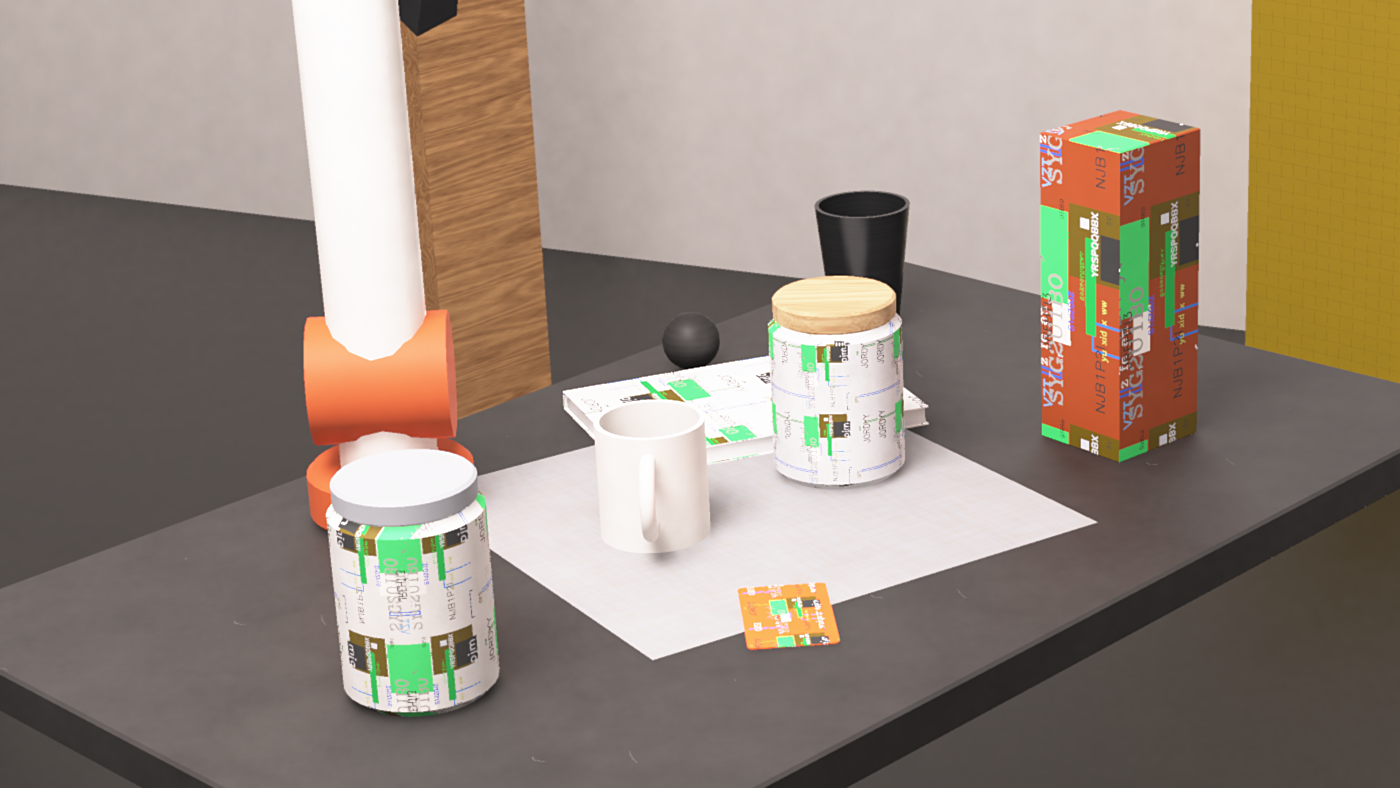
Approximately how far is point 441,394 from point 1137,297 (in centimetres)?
46.0

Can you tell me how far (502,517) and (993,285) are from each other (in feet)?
1.85

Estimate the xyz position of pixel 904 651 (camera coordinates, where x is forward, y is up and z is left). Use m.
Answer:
(1.647, -0.149, -0.118)

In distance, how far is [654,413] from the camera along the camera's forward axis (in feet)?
6.02

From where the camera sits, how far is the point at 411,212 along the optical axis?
1.80 m

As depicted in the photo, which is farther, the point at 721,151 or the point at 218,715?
the point at 721,151

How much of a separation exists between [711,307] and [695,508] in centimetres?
274.0

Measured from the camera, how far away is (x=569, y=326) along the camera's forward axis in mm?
4478

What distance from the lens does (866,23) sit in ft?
14.56

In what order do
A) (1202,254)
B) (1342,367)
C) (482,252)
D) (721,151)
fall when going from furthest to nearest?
(721,151)
(1202,254)
(1342,367)
(482,252)

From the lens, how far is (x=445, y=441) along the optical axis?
6.236 ft

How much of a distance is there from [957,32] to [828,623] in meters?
2.79

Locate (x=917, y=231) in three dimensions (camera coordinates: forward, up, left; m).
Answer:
(4.518, 0.258, -0.345)

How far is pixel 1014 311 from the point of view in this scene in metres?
2.20

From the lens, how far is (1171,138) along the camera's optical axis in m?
1.85

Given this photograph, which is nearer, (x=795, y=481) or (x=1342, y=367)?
(x=795, y=481)

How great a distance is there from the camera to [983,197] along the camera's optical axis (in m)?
4.44
